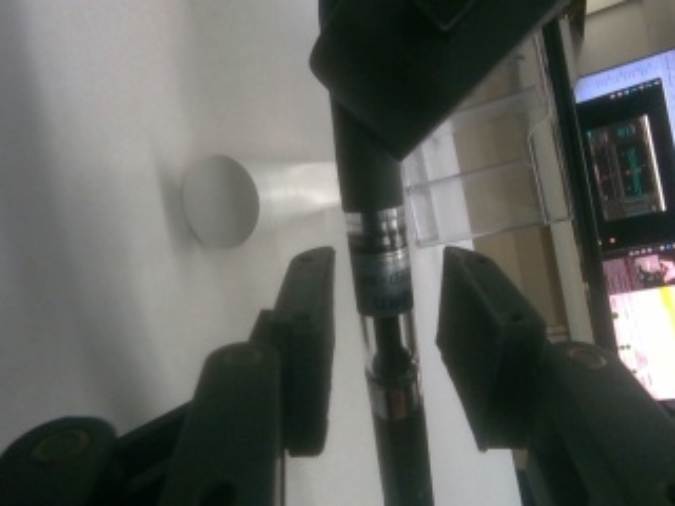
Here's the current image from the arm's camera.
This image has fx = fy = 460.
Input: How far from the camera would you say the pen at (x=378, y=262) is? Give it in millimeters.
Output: 86
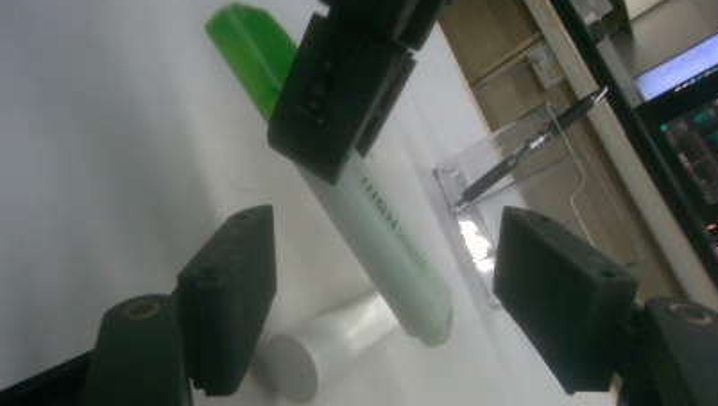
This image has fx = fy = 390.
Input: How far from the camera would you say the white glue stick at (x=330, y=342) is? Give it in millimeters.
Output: 148
